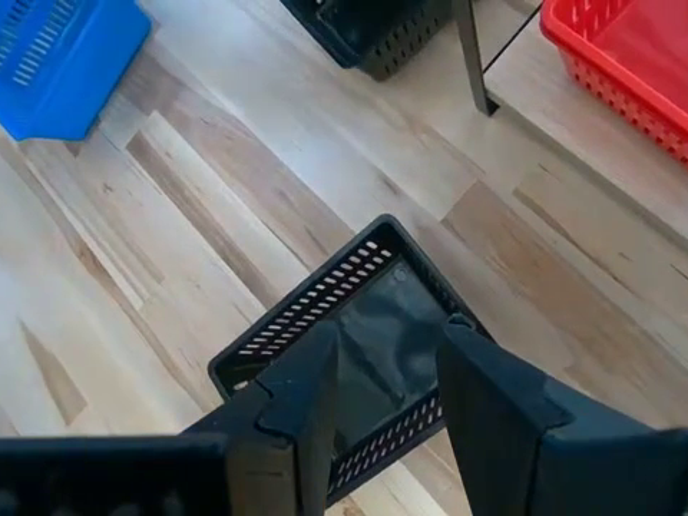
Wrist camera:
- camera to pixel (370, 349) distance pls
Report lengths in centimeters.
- ~31.7 centimeters
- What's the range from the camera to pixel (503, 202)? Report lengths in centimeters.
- ~29.6 centimeters
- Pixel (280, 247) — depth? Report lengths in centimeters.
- ~34.5 centimeters
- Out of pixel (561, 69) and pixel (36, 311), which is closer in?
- pixel (561, 69)
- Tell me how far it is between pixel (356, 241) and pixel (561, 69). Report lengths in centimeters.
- ~14.4 centimeters
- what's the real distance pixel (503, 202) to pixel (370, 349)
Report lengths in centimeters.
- ~13.0 centimeters
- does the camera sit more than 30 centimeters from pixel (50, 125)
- yes
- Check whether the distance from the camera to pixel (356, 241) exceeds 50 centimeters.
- no
